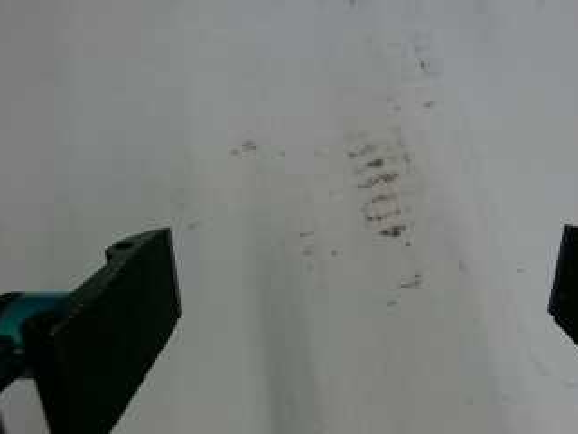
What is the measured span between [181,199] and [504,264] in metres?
0.204

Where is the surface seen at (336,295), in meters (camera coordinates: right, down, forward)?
(0.028, 0.046, 0.229)

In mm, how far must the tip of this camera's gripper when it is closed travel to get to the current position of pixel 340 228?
129

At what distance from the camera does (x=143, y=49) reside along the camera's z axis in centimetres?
26.4

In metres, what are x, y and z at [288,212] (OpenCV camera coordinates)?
(0.000, -0.003, 0.240)

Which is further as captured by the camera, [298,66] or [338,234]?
[298,66]

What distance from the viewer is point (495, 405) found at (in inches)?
8.53

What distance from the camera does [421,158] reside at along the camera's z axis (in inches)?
10.01

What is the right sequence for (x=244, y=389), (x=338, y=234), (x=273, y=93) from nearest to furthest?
1. (x=244, y=389)
2. (x=338, y=234)
3. (x=273, y=93)

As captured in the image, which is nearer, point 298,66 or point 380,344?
point 380,344

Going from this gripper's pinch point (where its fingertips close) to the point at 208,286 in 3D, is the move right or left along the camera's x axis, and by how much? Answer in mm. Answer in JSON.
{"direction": "left", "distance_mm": 63}

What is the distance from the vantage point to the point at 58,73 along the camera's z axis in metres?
0.256

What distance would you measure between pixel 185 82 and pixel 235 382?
0.186 m

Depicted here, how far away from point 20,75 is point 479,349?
1.067 feet

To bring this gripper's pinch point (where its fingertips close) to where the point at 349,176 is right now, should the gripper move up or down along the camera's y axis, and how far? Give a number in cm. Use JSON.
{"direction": "up", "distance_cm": 3.2}

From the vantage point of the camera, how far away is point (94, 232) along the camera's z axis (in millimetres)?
232

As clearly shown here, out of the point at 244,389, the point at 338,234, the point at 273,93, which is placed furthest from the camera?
the point at 273,93

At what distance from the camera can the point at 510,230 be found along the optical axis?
24.4 centimetres

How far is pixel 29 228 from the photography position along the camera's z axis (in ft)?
0.757

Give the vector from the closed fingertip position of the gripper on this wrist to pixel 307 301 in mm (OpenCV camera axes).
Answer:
(-7, 42, 116)

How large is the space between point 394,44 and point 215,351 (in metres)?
0.236

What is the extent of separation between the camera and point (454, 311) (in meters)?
0.229

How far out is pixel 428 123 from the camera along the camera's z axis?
0.261 meters

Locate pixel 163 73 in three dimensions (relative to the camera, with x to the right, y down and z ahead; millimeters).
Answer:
(-80, -93, 260)

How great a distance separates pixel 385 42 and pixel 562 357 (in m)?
0.238

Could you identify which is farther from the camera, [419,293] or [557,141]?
[557,141]

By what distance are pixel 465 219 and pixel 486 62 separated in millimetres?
125
